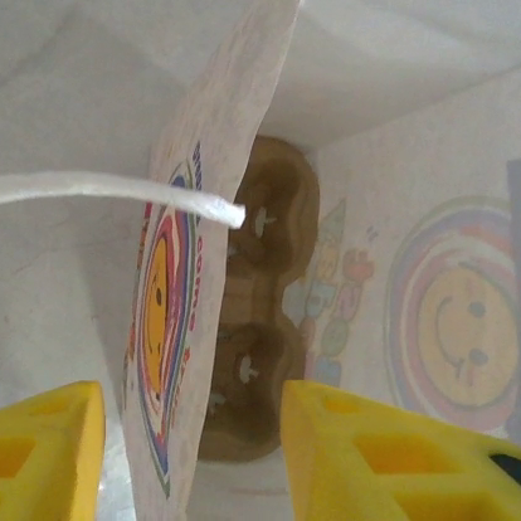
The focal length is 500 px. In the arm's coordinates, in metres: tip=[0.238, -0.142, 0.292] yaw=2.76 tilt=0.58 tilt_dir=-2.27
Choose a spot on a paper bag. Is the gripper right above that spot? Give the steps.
Paper bag: pixel (375, 20)
Where the gripper would land: (114, 304)
Offset right in the picture ≈ 0.072 m
Offset up in the picture ≈ 0.106 m
Picture right, in the arm's axes = (cos(yaw), sin(yaw)) = (cos(2.76), sin(2.76)) = (-0.928, 0.372)
Picture up, in the arm's axes = (-sin(yaw), cos(yaw)) = (-0.372, -0.928)
Move = offset right × picture right + offset up × picture up = 0.072 × (-0.928, 0.372) + 0.106 × (-0.372, -0.928) = (-0.106, -0.072) m
Target = tip + move = (0.238, -0.142) + (-0.106, -0.072) = (0.132, -0.214) m
Length of the move = √((-0.106)² + (-0.072)²) = 0.128 m
Lined up (within 0.02 m)? 0.128 ≥ 0.02, so no
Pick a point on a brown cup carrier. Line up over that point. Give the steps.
Brown cup carrier: pixel (261, 350)
Where the gripper would land: (114, 304)
Offset right in the picture ≈ 0.102 m
Offset up in the picture ≈ -0.032 m
Picture right, in the arm's axes = (cos(yaw), sin(yaw)) = (cos(2.76), sin(2.76)) = (-0.928, 0.372)
Picture up, in the arm's axes = (-sin(yaw), cos(yaw)) = (-0.372, -0.928)
Move = offset right × picture right + offset up × picture up = 0.102 × (-0.928, 0.372) + (-0.032) × (-0.372, -0.928) = (-0.083, 0.068) m
Target = tip + move = (0.238, -0.142) + (-0.083, 0.068) = (0.155, -0.074) m
Length of the move = √((-0.083)² + 0.068²) = 0.107 m
Lined up before moving (within 0.02 m)? 0.107 ≥ 0.02, so no
